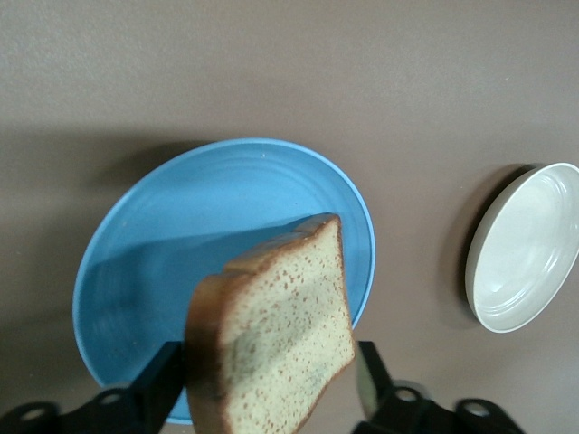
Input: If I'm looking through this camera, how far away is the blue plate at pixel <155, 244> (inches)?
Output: 8.1 inches.
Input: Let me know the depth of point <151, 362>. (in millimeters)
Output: 133 millimeters.
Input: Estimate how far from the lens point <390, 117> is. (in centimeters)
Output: 26.9 centimeters.
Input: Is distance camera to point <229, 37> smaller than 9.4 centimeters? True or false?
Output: False.
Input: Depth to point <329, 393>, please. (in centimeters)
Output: 33.1 centimeters.
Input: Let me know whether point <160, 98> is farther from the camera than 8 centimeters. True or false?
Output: True.
